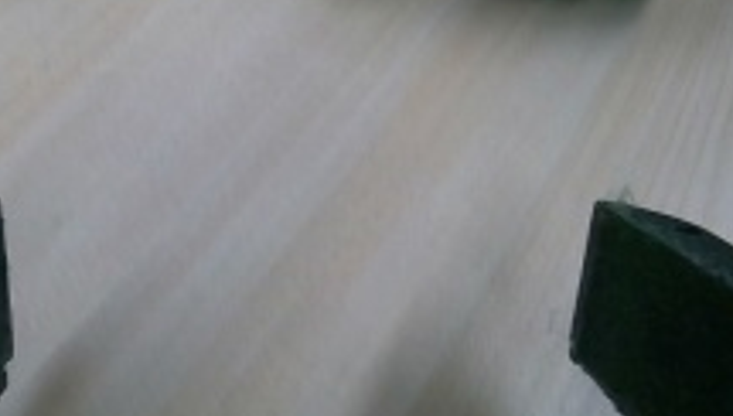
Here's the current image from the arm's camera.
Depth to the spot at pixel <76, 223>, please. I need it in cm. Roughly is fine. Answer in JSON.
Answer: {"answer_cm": 12}
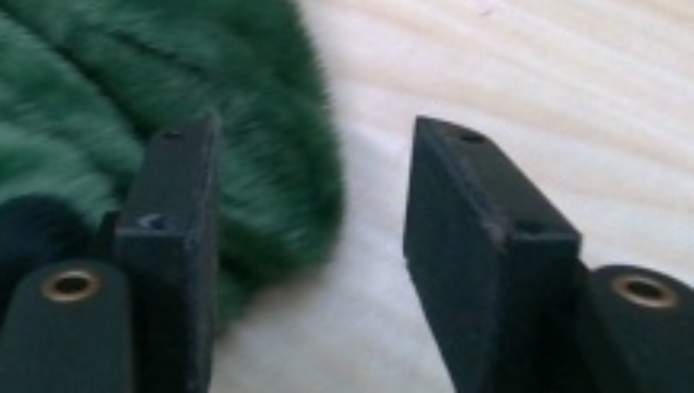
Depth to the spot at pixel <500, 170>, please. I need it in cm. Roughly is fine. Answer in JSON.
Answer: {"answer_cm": 9}
